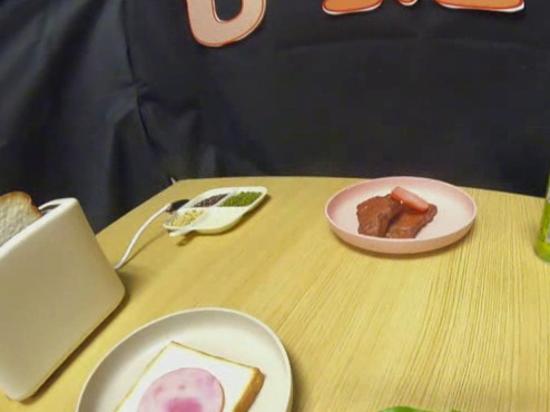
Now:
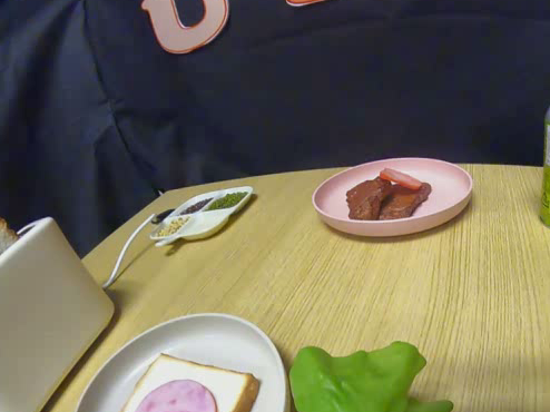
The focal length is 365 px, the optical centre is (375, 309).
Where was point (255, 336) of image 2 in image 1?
[264, 334]
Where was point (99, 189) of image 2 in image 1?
[114, 171]
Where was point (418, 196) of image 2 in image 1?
[424, 217]
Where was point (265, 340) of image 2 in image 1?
[274, 338]
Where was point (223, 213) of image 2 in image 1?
[236, 211]
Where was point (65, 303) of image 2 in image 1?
[78, 283]
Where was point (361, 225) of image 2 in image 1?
[368, 240]
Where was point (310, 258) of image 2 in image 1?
[317, 266]
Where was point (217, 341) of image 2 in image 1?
[227, 335]
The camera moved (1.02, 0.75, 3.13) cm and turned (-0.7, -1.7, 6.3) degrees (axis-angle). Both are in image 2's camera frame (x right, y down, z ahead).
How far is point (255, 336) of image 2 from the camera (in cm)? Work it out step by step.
In image 1: (264, 334)
Lens distortion: too large to triangulate
Depth ≈ 26.7 cm
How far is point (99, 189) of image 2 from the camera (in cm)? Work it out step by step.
In image 1: (114, 171)
Lens distortion: too large to triangulate
Depth ≈ 80.8 cm
